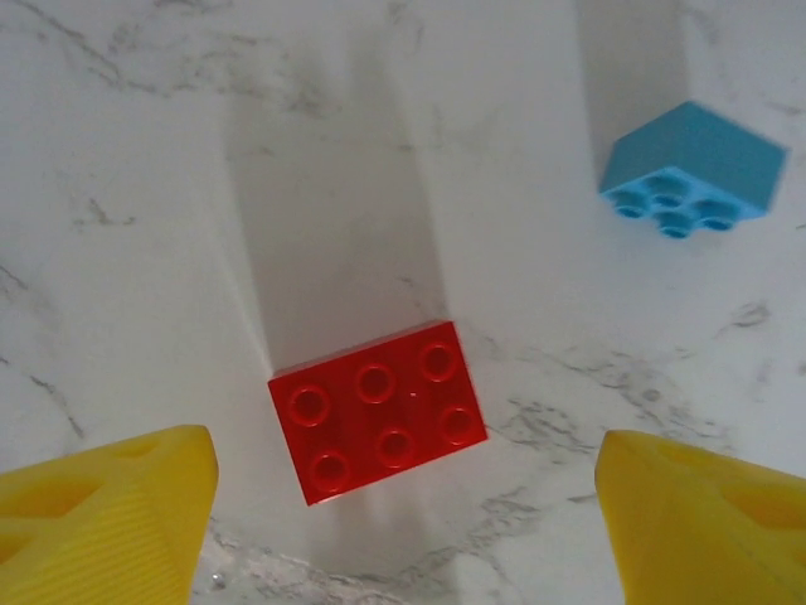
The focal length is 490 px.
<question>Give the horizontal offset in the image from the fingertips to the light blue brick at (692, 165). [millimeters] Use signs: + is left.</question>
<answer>-70</answer>
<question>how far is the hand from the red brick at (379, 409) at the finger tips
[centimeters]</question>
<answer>2.4</answer>
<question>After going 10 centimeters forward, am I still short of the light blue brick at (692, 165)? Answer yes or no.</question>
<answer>no</answer>
